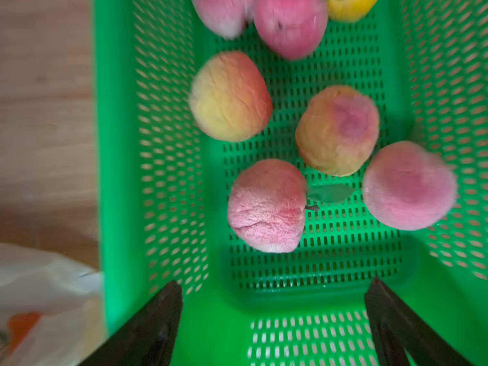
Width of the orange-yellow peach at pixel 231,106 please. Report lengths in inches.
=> ~2.4 in
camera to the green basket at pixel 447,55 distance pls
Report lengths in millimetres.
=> ~174 mm
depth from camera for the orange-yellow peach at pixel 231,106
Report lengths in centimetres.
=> ~16.1 cm
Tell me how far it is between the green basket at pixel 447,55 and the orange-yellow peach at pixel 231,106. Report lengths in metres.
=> ~0.178 m
